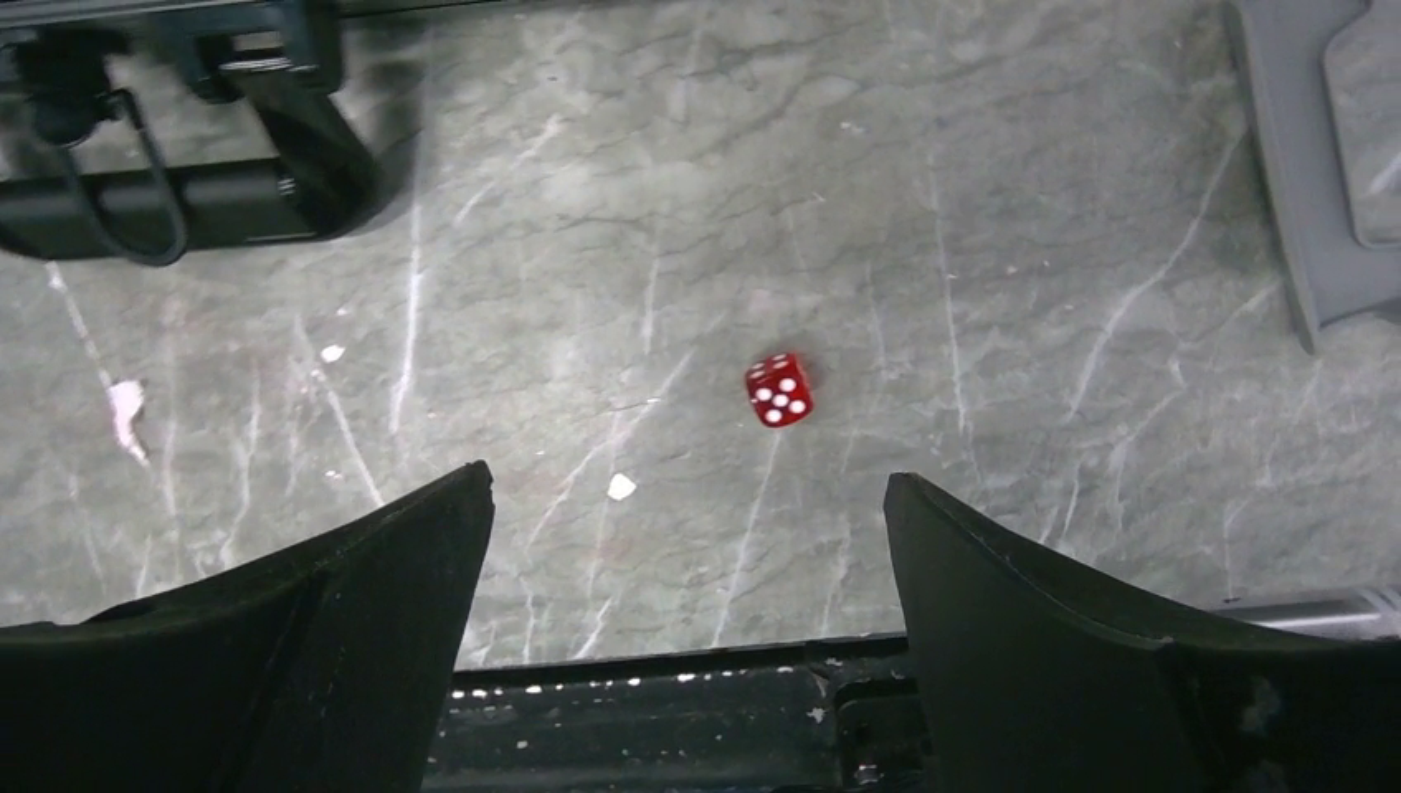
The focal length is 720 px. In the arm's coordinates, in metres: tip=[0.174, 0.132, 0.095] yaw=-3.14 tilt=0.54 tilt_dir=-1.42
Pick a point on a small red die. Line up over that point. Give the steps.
Small red die: pixel (780, 395)
Where the gripper would land: (720, 359)
Offset right in the image: about 0.020 m
Offset up in the image: about -0.006 m
Image right, in the arm's axes = (cos(yaw), sin(yaw)) = (cos(-3.14), sin(-3.14)) = (-1.000, -0.002)
Image up, in the arm's axes = (-sin(yaw), cos(yaw)) = (0.002, -1.000)
Move = offset right * image right + offset up * image up = 0.020 * (-1.000, -0.002) + (-0.006) * (0.002, -1.000) = (-0.020, 0.006) m
New position = tip + move = (0.174, 0.132) + (-0.020, 0.006) = (0.154, 0.138) m
Length of the move = sqrt((-0.020)^2 + 0.006^2) = 0.021 m
Lined up to begin with (within 0.02 m)? 0.021 >= 0.02, so no
